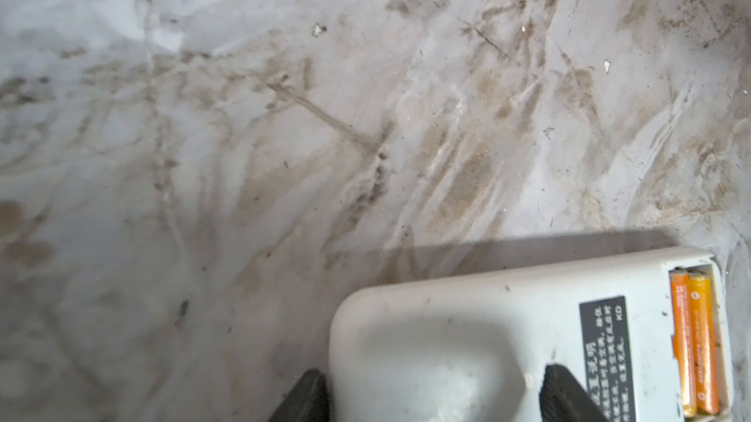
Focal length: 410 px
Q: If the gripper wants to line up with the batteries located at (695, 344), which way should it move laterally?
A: right
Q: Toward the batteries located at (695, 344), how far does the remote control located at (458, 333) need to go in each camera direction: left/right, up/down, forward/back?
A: right by 7.7 centimeters; down by 1.5 centimeters; forward by 3.0 centimeters
